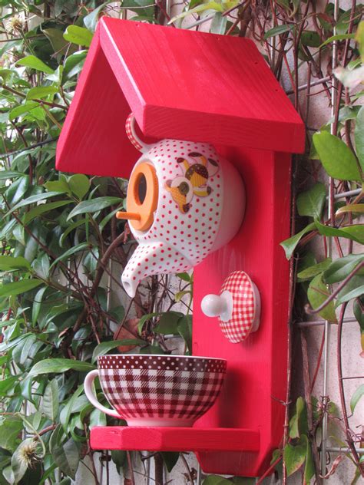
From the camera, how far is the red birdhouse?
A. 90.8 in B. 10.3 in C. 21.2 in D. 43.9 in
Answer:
D. 43.9 in
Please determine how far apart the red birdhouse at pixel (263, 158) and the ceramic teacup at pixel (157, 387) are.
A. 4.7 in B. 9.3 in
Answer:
B. 9.3 in
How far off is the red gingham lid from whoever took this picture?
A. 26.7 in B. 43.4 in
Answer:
B. 43.4 in
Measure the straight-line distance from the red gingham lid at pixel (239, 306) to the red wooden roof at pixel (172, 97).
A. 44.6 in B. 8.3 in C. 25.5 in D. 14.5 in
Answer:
B. 8.3 in
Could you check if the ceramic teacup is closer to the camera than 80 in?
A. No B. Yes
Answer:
B. Yes
